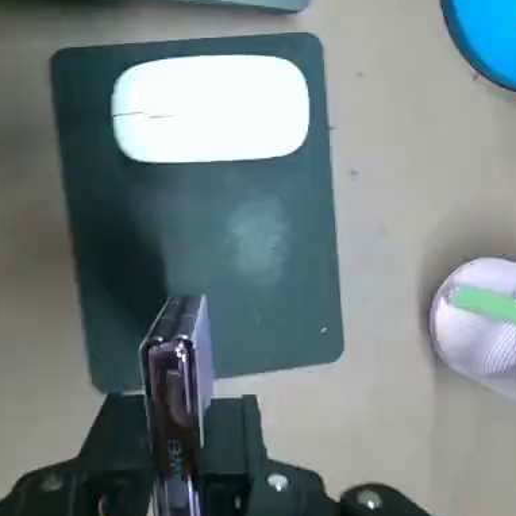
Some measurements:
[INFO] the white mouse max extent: 0.114 m
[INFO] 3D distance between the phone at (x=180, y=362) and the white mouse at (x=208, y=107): 0.200 m
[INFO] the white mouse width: 0.058 m
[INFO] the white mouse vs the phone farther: The white mouse
